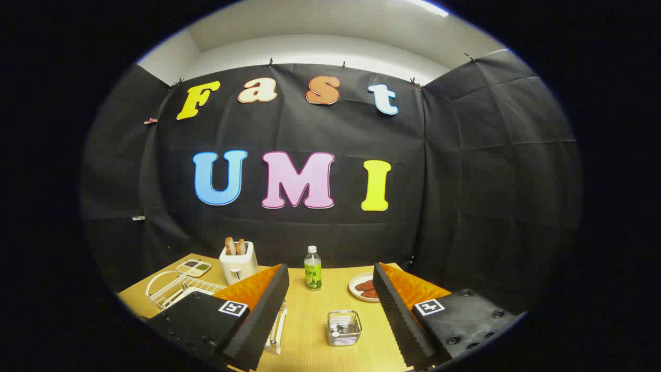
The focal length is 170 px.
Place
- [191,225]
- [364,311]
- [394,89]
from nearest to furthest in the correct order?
1. [364,311]
2. [191,225]
3. [394,89]

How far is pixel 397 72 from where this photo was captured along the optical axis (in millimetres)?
935

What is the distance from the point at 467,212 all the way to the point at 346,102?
921 millimetres

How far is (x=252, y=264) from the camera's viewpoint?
0.50 m

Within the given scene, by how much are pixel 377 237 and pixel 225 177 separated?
845 mm

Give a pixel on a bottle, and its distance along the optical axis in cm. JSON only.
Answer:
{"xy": [312, 269], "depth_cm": 51.4}

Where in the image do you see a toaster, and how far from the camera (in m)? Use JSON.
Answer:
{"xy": [237, 260], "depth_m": 0.454}

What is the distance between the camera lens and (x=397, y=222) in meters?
0.90

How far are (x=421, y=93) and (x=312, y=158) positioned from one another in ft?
3.14

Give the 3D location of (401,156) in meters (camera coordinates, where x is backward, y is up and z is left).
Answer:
(-0.912, 0.195, -0.399)

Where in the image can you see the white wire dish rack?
(173,292)

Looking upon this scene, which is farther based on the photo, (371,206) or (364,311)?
(371,206)

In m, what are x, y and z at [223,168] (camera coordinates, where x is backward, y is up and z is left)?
(-0.711, 0.101, 0.508)

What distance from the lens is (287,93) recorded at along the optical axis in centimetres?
78.4

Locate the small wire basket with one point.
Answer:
[344,328]

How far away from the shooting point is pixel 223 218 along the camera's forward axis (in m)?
0.71

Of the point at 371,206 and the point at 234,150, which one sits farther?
the point at 371,206

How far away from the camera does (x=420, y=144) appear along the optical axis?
94.6cm

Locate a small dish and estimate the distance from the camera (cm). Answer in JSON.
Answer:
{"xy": [363, 287], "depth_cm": 53.4}

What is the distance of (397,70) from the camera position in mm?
936

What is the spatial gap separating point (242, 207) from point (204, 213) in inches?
8.73

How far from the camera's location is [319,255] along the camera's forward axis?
799 millimetres
